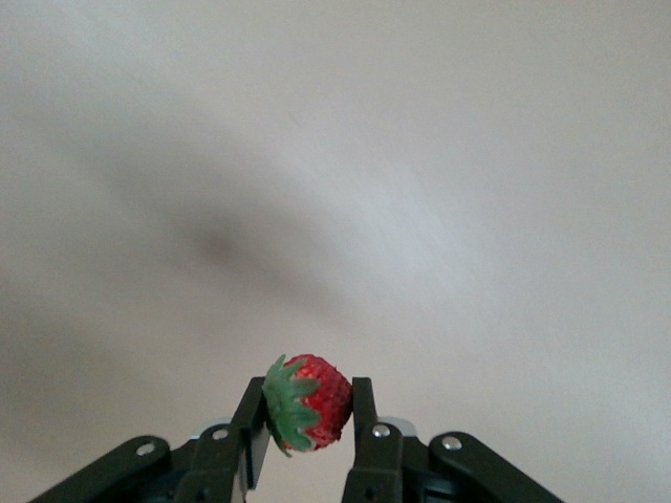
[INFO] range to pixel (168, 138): 30.8 cm
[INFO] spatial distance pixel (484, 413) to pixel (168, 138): 33.9 cm
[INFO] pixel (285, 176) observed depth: 31.5 cm
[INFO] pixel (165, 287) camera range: 31.9 cm
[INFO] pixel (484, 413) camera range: 34.0 cm
